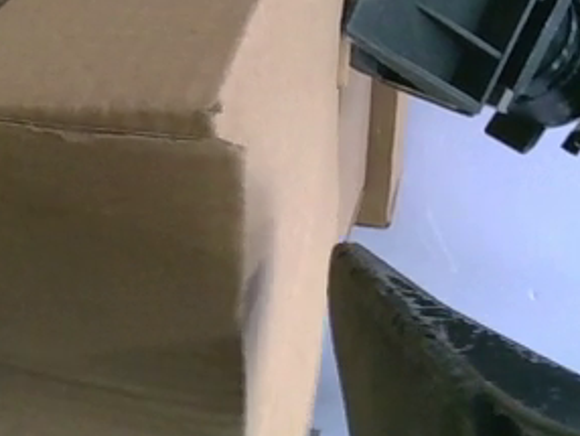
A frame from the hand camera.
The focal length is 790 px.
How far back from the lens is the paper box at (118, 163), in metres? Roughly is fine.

Its depth is about 0.10 m.

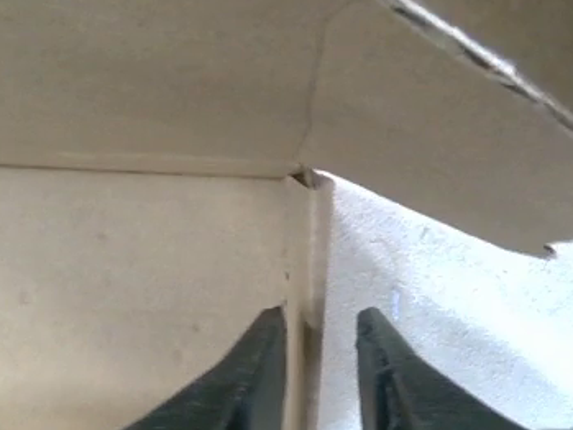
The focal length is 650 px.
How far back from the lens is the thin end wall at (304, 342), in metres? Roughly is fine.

Its depth is about 0.19 m.

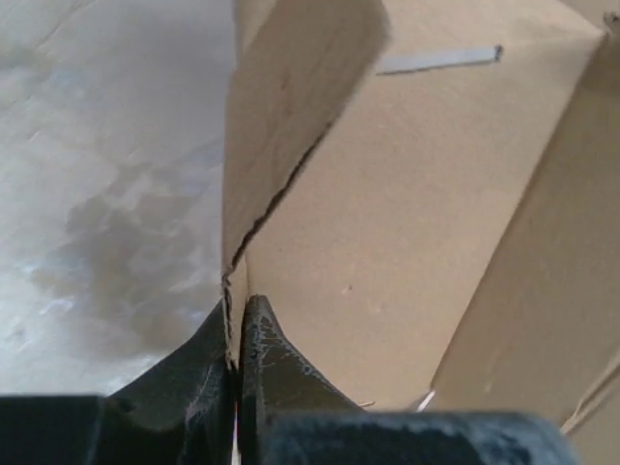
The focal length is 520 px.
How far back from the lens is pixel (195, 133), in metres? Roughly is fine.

Its depth is about 0.24 m.

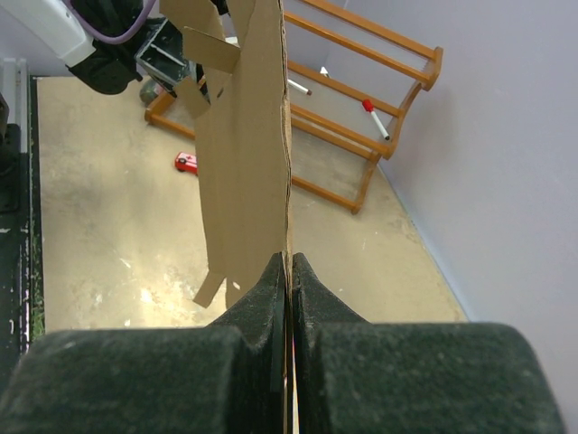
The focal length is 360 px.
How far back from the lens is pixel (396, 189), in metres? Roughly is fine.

Its depth is about 0.84 m.

